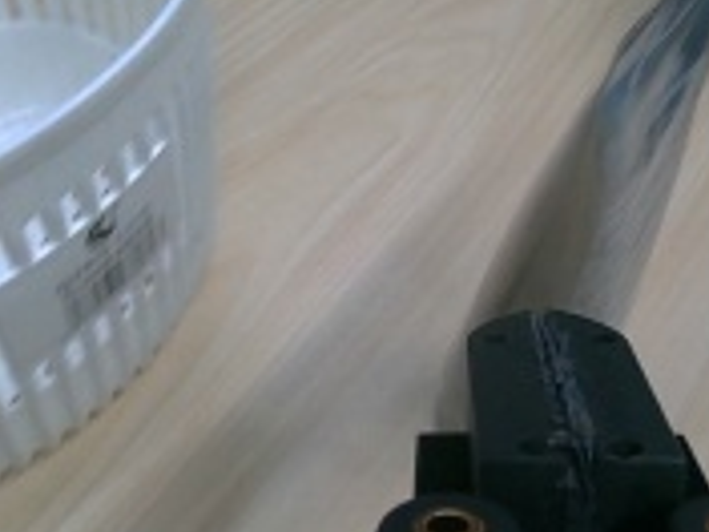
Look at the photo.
From the camera's viewpoint, the closer of point 167,38 and point 408,485 is point 167,38.
The distance from the camera to point 155,292 is 217 millimeters.
Relative to the camera, point 324,6 sits at a depth of 343 millimeters.
The real-world distance between point 437,183 and point 324,6 is approximately 96 millimeters.
Along the optical axis, point 400,139 lies beyond point 227,320 by 50 millimeters.
